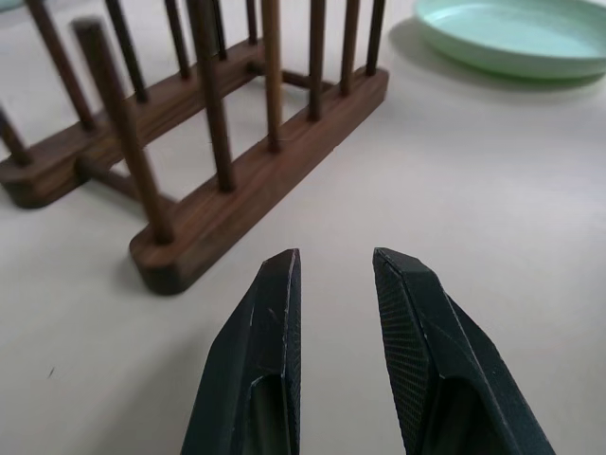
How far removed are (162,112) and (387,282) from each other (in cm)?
19.2

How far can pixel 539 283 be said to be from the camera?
0.16 meters

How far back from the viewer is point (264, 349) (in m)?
0.06

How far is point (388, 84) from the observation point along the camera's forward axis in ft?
0.92

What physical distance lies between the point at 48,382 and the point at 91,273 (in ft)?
0.15

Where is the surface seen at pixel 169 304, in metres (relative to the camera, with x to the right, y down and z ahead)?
(-0.053, 0.030, 0.148)

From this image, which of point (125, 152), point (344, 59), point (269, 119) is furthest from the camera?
point (344, 59)

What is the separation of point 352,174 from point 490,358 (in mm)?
153

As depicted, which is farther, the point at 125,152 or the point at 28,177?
the point at 28,177

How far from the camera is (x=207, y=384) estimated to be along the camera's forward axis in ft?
0.20

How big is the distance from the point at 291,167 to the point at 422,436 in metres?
0.14

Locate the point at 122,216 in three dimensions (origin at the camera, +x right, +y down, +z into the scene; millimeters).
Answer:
(-88, -6, 181)

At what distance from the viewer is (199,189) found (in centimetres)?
16.6

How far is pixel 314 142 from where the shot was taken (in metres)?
0.20

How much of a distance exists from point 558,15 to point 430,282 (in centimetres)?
44.3

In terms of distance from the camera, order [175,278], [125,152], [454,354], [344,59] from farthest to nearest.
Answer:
[344,59], [175,278], [125,152], [454,354]

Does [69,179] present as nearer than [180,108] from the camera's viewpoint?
Yes

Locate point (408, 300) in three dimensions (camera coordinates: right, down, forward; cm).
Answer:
(2.0, 1.4, 7.2)

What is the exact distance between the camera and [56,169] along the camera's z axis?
0.18 metres

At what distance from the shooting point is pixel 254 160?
18.3 centimetres

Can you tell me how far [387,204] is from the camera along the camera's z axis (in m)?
0.19

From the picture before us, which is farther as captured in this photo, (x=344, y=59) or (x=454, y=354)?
(x=344, y=59)

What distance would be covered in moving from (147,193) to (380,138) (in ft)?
0.50
